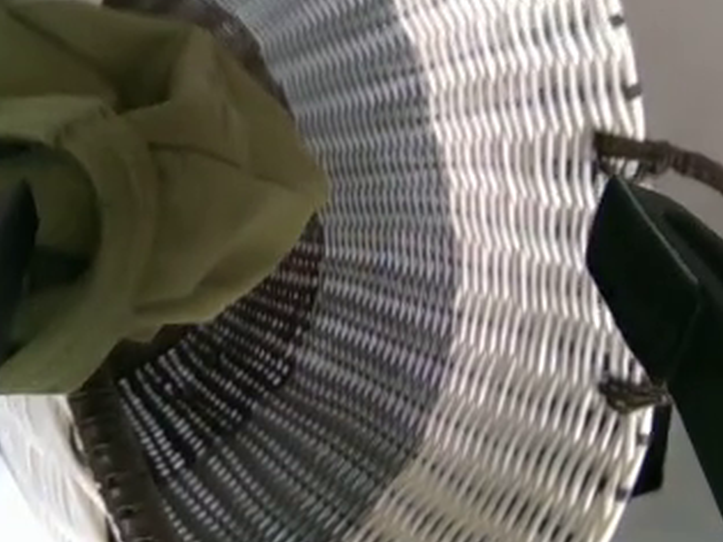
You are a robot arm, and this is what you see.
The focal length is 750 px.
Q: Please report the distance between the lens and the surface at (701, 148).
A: Roughly 35.4 inches.
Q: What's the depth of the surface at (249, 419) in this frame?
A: 24.2 inches from the camera.
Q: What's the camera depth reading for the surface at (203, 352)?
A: The camera is 25.3 inches from the surface at (203, 352).
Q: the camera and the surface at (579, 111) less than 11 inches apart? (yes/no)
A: No.
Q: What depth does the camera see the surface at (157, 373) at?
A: The depth is 24.9 inches.
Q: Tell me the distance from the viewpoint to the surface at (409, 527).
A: Somewhere near 19.0 inches.
